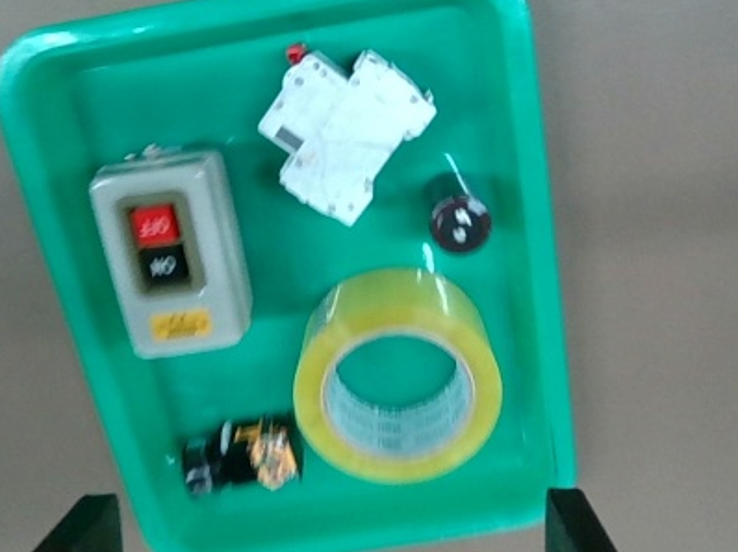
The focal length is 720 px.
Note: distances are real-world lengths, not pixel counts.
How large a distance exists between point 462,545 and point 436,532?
5.0cm

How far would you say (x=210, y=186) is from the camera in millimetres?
348

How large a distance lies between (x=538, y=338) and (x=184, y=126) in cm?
22.2

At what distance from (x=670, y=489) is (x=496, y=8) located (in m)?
0.33

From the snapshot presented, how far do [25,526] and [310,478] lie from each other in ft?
0.62

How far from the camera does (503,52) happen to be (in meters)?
0.34

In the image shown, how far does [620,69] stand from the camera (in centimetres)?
36.6

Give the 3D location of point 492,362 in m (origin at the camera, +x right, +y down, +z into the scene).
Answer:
(0.065, 0.045, 0.380)

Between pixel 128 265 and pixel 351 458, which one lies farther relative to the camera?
pixel 351 458

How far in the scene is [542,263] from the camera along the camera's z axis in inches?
14.93

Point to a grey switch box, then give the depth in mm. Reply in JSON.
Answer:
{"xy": [167, 250], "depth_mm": 349}

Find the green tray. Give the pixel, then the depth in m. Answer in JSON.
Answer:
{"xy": [52, 263], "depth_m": 0.374}

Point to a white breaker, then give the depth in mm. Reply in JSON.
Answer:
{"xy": [343, 132], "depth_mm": 342}

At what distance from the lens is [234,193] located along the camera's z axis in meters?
0.39

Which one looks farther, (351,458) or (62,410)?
(62,410)

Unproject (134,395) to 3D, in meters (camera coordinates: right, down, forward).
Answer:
(-0.134, 0.068, 0.416)

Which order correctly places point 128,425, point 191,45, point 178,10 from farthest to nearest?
point 128,425, point 191,45, point 178,10

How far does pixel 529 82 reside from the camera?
0.34 meters

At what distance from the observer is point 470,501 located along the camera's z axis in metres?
0.45

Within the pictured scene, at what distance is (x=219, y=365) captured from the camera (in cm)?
43.4
